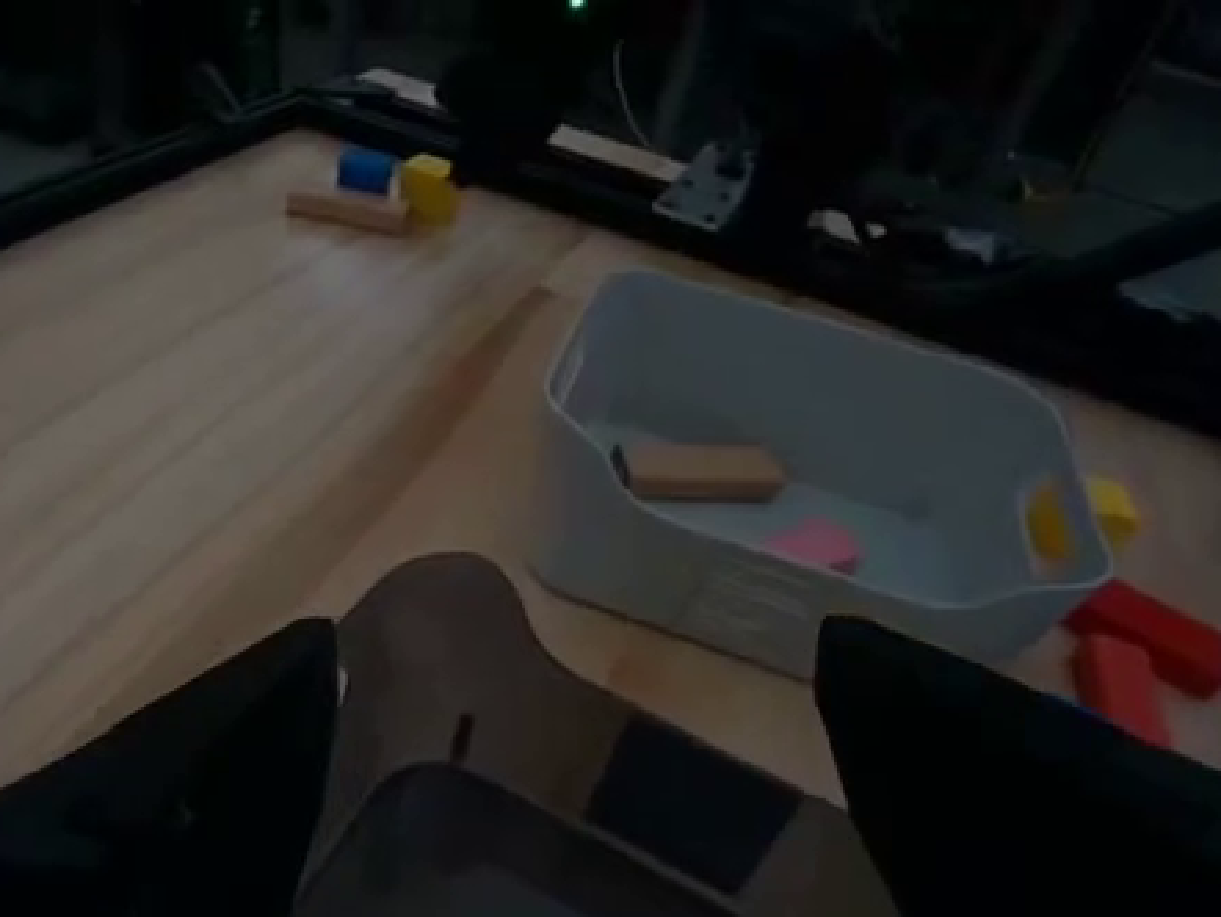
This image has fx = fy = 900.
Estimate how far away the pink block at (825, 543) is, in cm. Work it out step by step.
Actual size ≈ 3.2 cm
Edges: (783, 534), (858, 551)
Size in pixels = √((858 - 783)² + (551 - 534)²) = 77 px
Depth = focal length · actual size / size in pixels = 900 · 3.2 / 77 = 37.4 cm
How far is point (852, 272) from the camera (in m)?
0.594
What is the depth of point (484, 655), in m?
0.255
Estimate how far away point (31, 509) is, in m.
0.338
